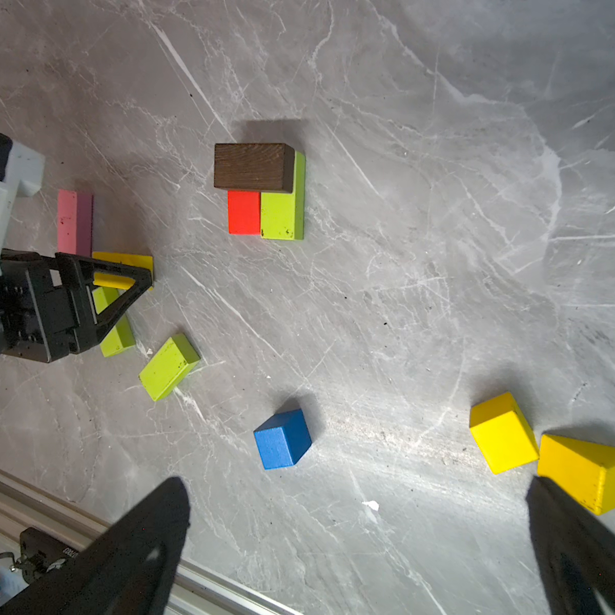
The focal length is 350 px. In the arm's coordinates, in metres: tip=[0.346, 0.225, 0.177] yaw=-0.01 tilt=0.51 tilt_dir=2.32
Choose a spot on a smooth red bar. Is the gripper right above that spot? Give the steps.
Smooth red bar: pixel (242, 201)
Where the gripper would land: (434, 351)
Gap right in the image ≈ -0.146 m
Gap up in the image ≈ 0.103 m
Image right, in the arm's axes = (cos(yaw), sin(yaw)) = (cos(-0.01), sin(-0.01)) = (1.000, -0.010)
Image up, in the arm's axes = (-sin(yaw), cos(yaw)) = (0.010, 1.000)
Move = gap right × image right + gap up × image up = -0.146 × (1.000, -0.010) + 0.103 × (0.010, 1.000) = (-0.145, 0.104) m
Target = tip + move = (0.346, 0.225) + (-0.145, 0.104) = (0.201, 0.329) m
Length of the move = √((-0.145)² + 0.104²) = 0.178 m
Lined up (within 0.02 m)? 0.178 ≥ 0.02, so no
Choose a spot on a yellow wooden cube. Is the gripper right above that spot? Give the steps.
Yellow wooden cube: pixel (594, 470)
Where the gripper would land: (434, 351)
Gap right in the image ≈ 0.095 m
Gap up in the image ≈ -0.051 m
Image right, in the arm's axes = (cos(yaw), sin(yaw)) = (cos(-0.01), sin(-0.01)) = (1.000, -0.010)
Image up, in the arm's axes = (-sin(yaw), cos(yaw)) = (0.010, 1.000)
Move = gap right × image right + gap up × image up = 0.095 × (1.000, -0.010) + (-0.051) × (0.010, 1.000) = (0.094, -0.052) m
Target = tip + move = (0.346, 0.225) + (0.094, -0.052) = (0.440, 0.173) m
Length of the move = √(0.094² + (-0.052)²) = 0.107 m
Lined up (within 0.02 m)? 0.107 ≥ 0.02, so no
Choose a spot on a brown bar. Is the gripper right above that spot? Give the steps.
Brown bar: pixel (252, 167)
Where the gripper would land: (434, 351)
Gap right in the image ≈ -0.125 m
Gap up in the image ≈ 0.121 m
Image right, in the arm's axes = (cos(yaw), sin(yaw)) = (cos(-0.01), sin(-0.01)) = (1.000, -0.010)
Image up, in the arm's axes = (-sin(yaw), cos(yaw)) = (0.010, 1.000)
Move = gap right × image right + gap up × image up = -0.125 × (1.000, -0.010) + 0.121 × (0.010, 1.000) = (-0.124, 0.122) m
Target = tip + move = (0.346, 0.225) + (-0.124, 0.122) = (0.222, 0.347) m
Length of the move = √((-0.124)² + 0.122²) = 0.174 m
Lined up (within 0.02 m)? 0.174 ≥ 0.02, so no
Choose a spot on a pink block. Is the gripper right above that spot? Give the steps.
Pink block: pixel (75, 203)
Where the gripper would land: (434, 351)
Gap right in the image ≈ -0.340 m
Gap up in the image ≈ 0.111 m
Image right, in the arm's axes = (cos(yaw), sin(yaw)) = (cos(-0.01), sin(-0.01)) = (1.000, -0.010)
Image up, in the arm's axes = (-sin(yaw), cos(yaw)) = (0.010, 1.000)
Move = gap right × image right + gap up × image up = -0.340 × (1.000, -0.010) + 0.111 × (0.010, 1.000) = (-0.339, 0.114) m
Target = tip + move = (0.346, 0.225) + (-0.339, 0.114) = (0.007, 0.339) m
Length of the move = √((-0.339)² + 0.114²) = 0.358 m
Lined up (within 0.02 m)? 0.358 ≥ 0.02, so no
